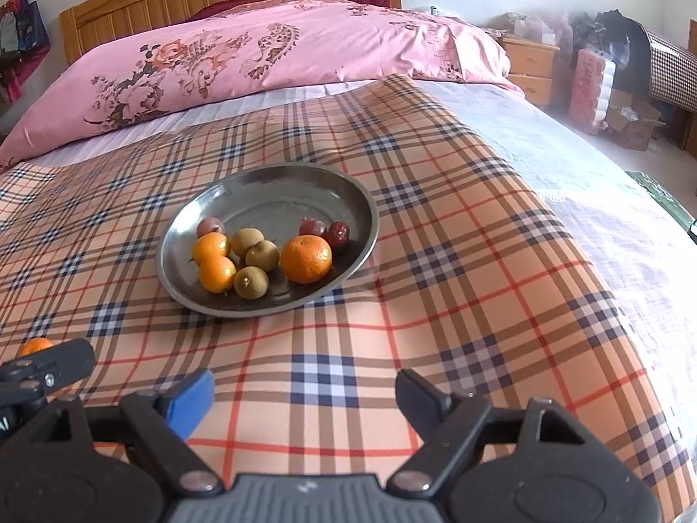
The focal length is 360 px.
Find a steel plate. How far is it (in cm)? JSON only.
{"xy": [272, 198], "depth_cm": 39.3}
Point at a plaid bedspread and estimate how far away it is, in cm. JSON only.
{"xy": [477, 292], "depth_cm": 24.9}
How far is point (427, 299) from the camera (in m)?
0.27
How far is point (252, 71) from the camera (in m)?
0.77
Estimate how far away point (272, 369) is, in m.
0.21
